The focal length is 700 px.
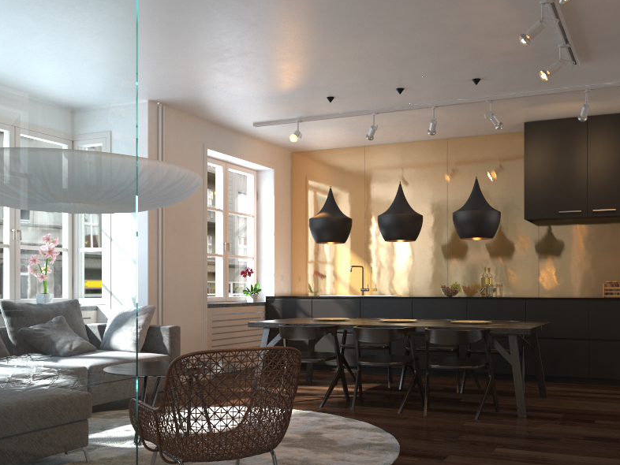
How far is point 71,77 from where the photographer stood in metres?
2.55

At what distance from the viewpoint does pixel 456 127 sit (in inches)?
310

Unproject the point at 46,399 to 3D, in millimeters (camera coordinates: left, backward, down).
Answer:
(941, -2509, 598)

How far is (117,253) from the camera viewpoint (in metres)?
2.40

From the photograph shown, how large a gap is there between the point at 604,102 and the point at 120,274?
5781 millimetres

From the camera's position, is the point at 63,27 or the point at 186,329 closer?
the point at 63,27

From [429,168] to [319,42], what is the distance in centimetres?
358

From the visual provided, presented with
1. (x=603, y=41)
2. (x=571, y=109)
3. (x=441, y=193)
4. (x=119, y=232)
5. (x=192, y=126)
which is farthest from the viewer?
(x=441, y=193)

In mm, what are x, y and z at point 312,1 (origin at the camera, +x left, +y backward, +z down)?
(-22, -4528, -1447)

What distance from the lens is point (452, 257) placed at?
8290 millimetres

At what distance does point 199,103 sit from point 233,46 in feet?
5.62

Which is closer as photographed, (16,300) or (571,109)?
(16,300)

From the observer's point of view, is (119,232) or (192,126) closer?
(119,232)

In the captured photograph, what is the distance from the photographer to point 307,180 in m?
9.26

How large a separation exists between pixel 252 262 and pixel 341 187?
932cm

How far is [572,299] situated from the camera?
697 centimetres

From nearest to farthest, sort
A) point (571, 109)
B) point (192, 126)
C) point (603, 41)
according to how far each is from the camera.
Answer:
point (603, 41) → point (571, 109) → point (192, 126)

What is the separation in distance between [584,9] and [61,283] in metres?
3.72

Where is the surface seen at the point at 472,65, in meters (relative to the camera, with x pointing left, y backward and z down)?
(-1.32, -5.72, -1.35)

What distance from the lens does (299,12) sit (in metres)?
4.69

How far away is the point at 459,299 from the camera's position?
7.52m

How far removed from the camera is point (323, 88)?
21.1 feet

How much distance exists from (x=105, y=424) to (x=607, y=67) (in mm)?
4986
